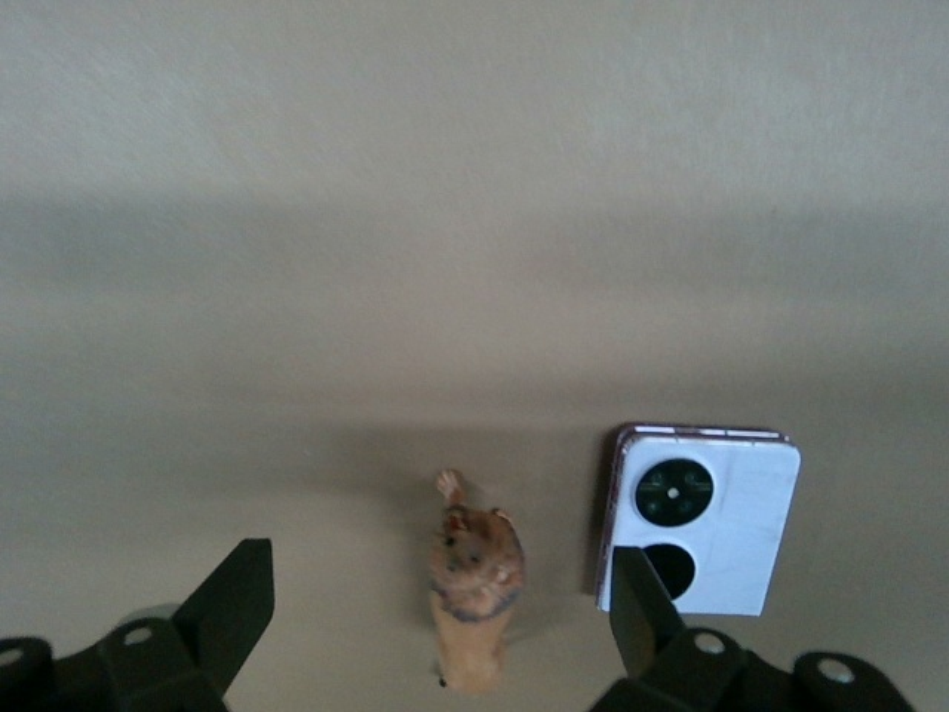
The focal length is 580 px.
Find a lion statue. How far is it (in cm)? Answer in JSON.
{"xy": [475, 594], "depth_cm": 17.8}
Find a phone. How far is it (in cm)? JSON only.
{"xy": [699, 521], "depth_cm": 23.3}
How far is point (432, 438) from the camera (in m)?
0.237
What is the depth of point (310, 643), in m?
0.268
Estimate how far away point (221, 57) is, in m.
0.193
